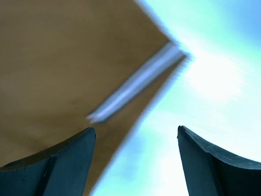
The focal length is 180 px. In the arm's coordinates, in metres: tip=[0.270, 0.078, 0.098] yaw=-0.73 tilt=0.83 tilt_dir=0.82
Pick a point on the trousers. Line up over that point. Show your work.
Trousers: pixel (57, 57)
Spot straight below the gripper: (137, 120)
Gap right in the picture: about -0.095 m
Gap up in the picture: about 0.077 m
Picture right, in the arm's axes = (cos(yaw), sin(yaw)) = (cos(-0.73), sin(-0.73)) = (0.745, -0.667)
Picture up, in the arm's axes = (-sin(yaw), cos(yaw)) = (0.667, 0.745)
Move = gap right * picture right + gap up * picture up = -0.095 * (0.745, -0.667) + 0.077 * (0.667, 0.745) = (-0.019, 0.121) m
Target = tip + move = (0.270, 0.078) + (-0.019, 0.121) = (0.251, 0.199) m
Distance to move = sqrt((-0.019)^2 + 0.121^2) = 0.122 m
Already lined up (within 0.02 m)? 0.122 >= 0.02, so no
